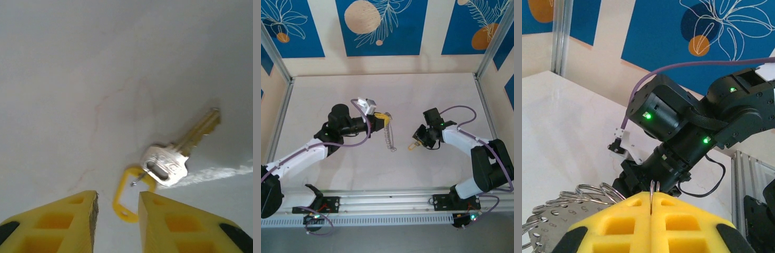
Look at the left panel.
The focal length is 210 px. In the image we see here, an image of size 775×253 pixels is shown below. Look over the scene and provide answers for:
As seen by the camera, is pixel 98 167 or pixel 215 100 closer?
pixel 215 100

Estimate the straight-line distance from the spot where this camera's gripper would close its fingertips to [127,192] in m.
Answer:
0.045

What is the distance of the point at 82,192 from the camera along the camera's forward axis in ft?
0.279

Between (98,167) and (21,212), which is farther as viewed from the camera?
(21,212)

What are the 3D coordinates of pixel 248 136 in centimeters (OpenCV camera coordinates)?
(5.4, 0.5, 9.4)

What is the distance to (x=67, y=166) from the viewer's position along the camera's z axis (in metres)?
0.154

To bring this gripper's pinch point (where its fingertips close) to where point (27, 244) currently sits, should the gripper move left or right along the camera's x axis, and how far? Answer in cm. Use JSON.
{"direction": "left", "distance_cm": 2.4}

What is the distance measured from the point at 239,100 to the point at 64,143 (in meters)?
0.111

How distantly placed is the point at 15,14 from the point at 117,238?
17.2 centimetres

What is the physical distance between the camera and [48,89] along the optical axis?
135mm

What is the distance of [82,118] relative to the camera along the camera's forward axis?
5.15 inches

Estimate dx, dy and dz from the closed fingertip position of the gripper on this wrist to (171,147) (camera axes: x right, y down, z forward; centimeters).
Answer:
(2.8, -2.2, 1.8)

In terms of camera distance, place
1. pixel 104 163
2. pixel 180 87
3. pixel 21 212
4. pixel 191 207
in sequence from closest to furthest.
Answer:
pixel 191 207 < pixel 180 87 < pixel 104 163 < pixel 21 212

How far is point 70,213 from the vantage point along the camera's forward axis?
70mm

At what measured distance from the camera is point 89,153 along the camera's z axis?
140mm

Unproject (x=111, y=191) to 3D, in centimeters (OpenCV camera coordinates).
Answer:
(-1.1, 4.5, 14.4)

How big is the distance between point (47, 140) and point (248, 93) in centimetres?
13.0

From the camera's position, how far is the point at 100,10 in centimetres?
10.1

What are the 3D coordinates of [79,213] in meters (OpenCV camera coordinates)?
(-0.016, 0.029, 0.069)

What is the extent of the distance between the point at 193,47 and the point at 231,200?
0.079 metres

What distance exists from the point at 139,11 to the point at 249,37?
0.047 metres

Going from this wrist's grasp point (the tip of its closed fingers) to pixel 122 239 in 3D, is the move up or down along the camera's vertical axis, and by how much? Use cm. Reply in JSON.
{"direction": "down", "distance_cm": 5.3}

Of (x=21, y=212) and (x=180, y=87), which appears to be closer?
(x=180, y=87)

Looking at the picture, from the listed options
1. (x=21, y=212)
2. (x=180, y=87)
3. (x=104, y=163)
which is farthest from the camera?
(x=21, y=212)

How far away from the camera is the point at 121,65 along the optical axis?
107mm

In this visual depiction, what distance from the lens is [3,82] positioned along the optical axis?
15.1cm

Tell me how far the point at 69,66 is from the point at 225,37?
8.2 cm
